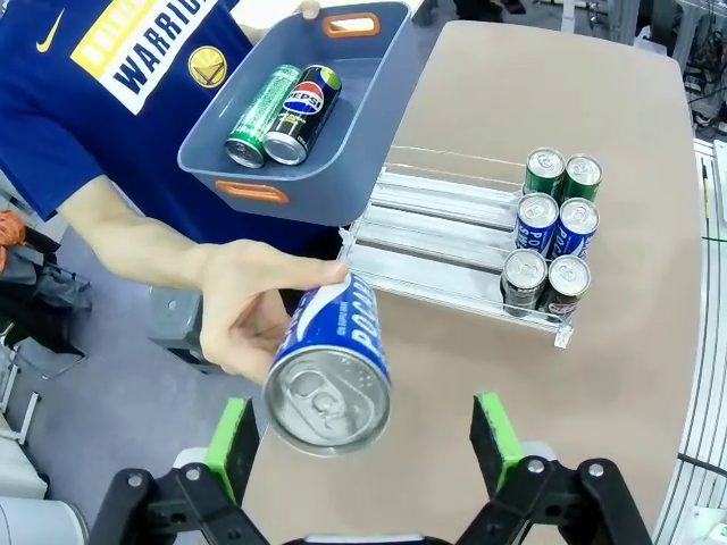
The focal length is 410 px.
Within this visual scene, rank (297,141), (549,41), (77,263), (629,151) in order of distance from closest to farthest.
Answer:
1. (297,141)
2. (629,151)
3. (549,41)
4. (77,263)

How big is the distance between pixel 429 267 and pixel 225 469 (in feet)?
1.788

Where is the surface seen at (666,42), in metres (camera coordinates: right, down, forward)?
(1.576, -1.219, 1.452)

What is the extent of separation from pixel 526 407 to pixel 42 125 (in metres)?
0.699

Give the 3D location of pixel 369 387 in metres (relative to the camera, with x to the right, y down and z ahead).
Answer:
(0.003, 0.050, 0.178)

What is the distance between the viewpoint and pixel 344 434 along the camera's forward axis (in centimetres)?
18.5

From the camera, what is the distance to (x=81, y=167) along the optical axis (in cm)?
38.0

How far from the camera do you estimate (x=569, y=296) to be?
1.436ft

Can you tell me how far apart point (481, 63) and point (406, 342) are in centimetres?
62.4

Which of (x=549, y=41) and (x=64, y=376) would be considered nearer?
(x=549, y=41)

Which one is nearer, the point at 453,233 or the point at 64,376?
the point at 453,233

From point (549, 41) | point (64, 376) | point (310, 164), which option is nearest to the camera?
point (310, 164)

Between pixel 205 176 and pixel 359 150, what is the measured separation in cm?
15.4

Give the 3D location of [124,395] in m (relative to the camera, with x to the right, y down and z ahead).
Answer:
(-1.174, 0.585, 1.708)

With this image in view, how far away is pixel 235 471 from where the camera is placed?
10.8 centimetres

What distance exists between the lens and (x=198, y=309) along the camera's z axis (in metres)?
1.303

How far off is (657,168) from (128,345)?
7.171ft

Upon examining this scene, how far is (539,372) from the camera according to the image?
0.520 metres

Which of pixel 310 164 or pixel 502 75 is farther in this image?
pixel 502 75

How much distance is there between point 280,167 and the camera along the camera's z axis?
43.1 centimetres

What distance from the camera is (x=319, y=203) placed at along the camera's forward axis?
0.366 metres

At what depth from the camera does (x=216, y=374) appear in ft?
5.393

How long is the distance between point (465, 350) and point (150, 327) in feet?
3.902
